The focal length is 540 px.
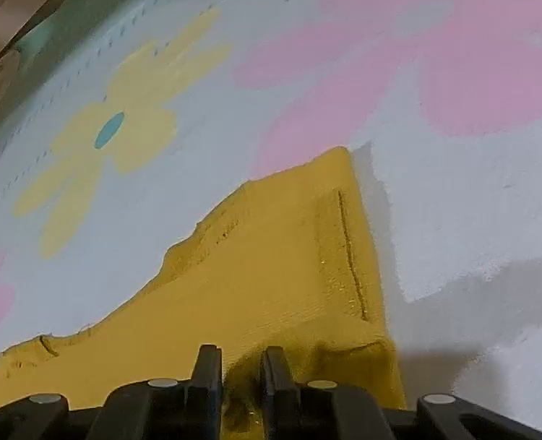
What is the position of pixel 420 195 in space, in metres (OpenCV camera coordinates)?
(0.070, -0.012, 0.246)

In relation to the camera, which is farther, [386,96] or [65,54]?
[65,54]

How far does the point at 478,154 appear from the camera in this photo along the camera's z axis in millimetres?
235

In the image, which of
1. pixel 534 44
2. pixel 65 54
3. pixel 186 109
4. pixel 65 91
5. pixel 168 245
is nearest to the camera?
pixel 534 44

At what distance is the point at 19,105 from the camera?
2.886ft

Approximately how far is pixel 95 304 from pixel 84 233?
0.312 feet

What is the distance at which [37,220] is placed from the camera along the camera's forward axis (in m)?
0.561

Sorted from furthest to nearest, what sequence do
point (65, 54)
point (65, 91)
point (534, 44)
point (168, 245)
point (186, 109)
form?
1. point (65, 54)
2. point (65, 91)
3. point (186, 109)
4. point (168, 245)
5. point (534, 44)

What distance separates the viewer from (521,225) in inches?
8.03

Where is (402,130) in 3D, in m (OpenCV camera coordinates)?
(0.069, -0.047, 0.274)

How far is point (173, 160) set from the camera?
0.418 m

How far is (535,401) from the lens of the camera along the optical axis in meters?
0.166

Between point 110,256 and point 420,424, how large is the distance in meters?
0.360

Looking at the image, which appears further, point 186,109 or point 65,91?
point 65,91

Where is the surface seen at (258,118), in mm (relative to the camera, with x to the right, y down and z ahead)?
(-8, -70, 368)

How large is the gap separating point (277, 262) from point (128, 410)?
0.610 ft

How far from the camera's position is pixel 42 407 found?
8.2 centimetres

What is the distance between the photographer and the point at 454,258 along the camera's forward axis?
219mm

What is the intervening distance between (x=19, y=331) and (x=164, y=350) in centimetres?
24.5

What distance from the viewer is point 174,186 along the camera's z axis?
40.0 cm

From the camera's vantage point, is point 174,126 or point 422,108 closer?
point 422,108

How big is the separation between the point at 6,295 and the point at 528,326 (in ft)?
1.669

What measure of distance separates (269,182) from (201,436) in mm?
221
